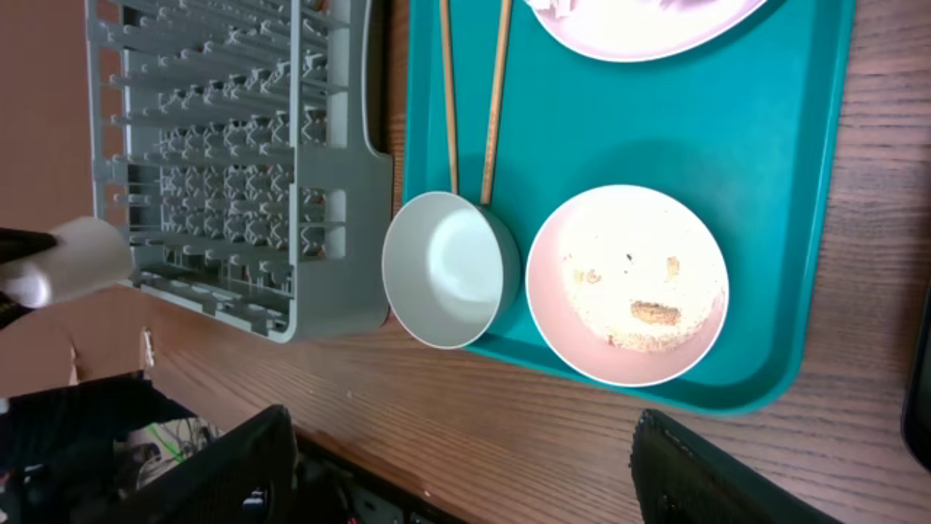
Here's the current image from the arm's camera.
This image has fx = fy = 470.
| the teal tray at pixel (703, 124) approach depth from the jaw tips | 22.8 cm |
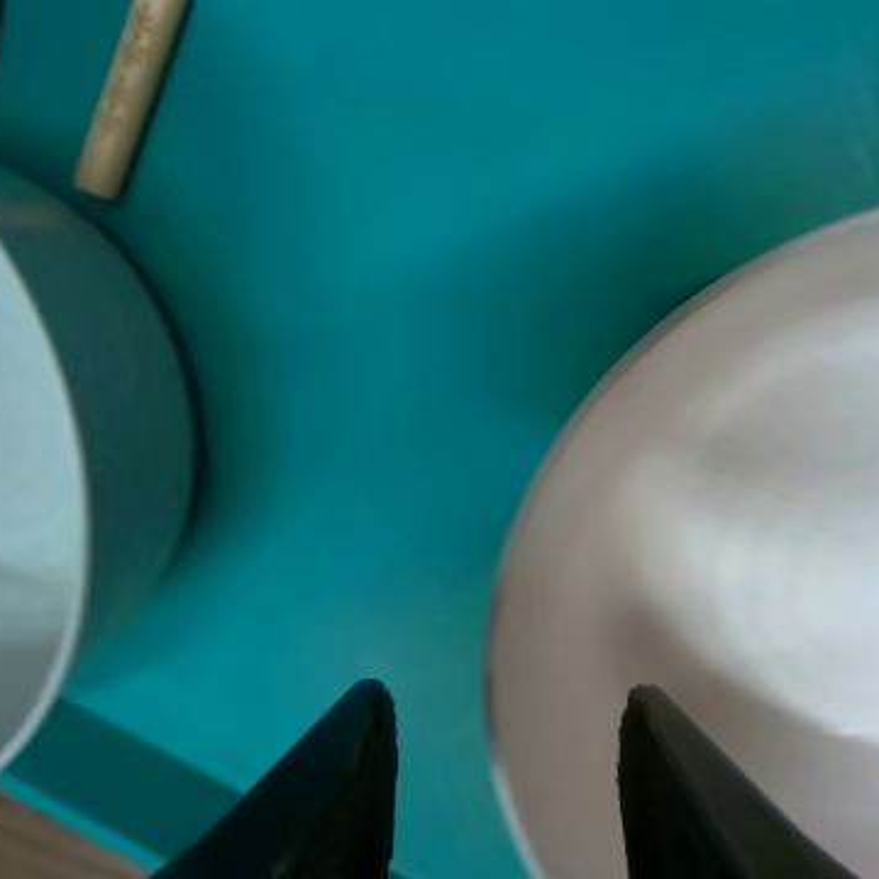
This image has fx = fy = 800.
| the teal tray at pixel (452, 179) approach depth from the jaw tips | 7.2 cm |
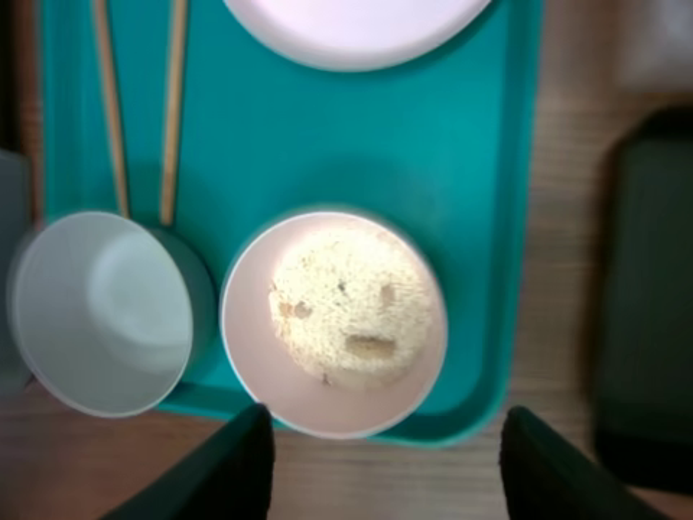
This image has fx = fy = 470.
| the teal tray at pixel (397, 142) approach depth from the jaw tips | 21.0 cm |
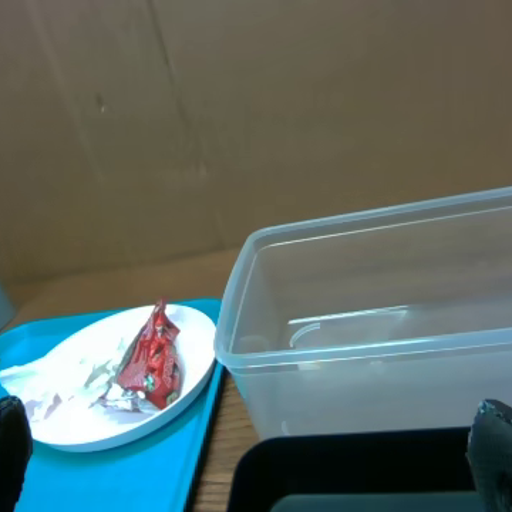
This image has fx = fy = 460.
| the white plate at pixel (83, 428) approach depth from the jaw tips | 21.1 cm |
